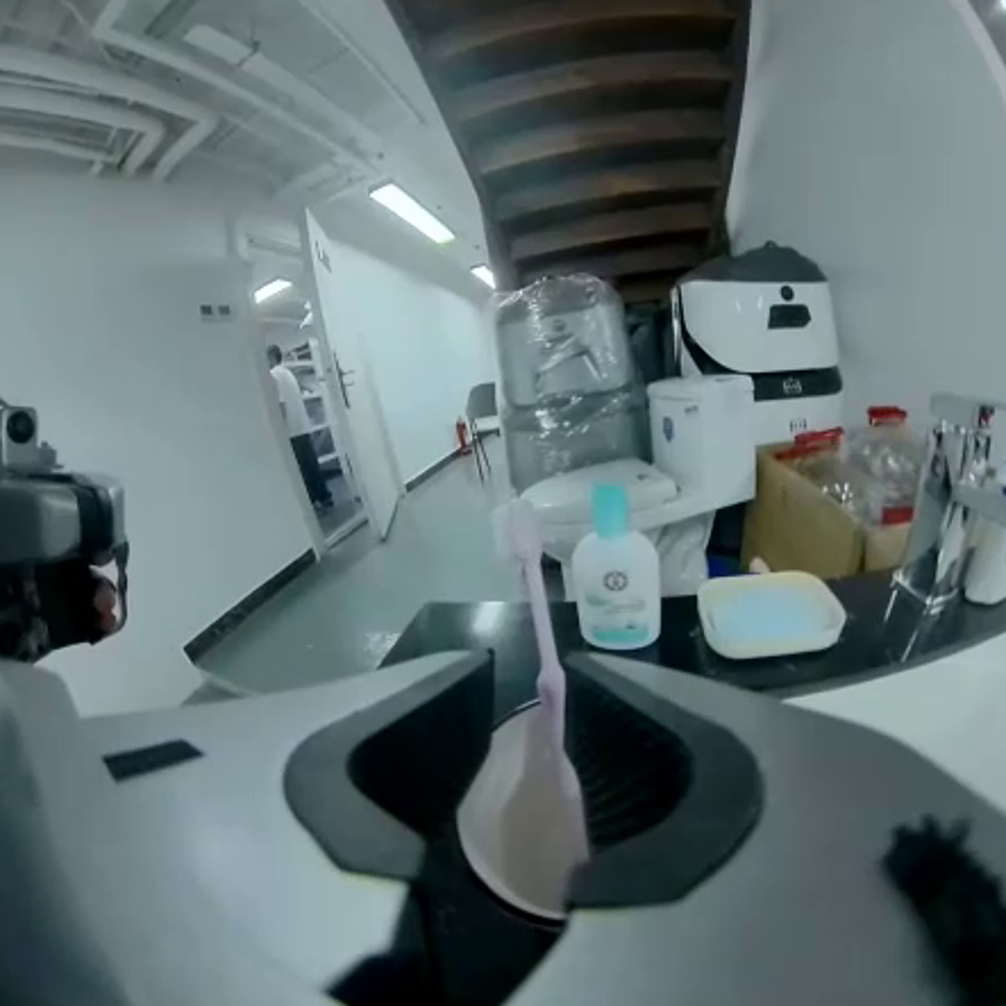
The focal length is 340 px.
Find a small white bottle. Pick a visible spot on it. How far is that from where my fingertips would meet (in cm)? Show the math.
Where the fingertips would meet: pixel (506, 641), depth: about 10.7 cm
Small white bottle: pixel (612, 564), depth: about 22.3 cm
Forward = object depth - fingertip depth = 22.3 - 10.7 = 11.6 cm
Right of the fingertips: about 6.3 cm
Down from the fingertips: about 0.3 cm
Straight-line distance = sqrt(forward^2 + right^2 + down^2) = sqrt(11.6^2 + 6.3^2 + 0.3^2) = 13.2 cm
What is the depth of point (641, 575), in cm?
22.1
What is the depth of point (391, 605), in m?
1.368
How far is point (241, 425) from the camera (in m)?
1.463
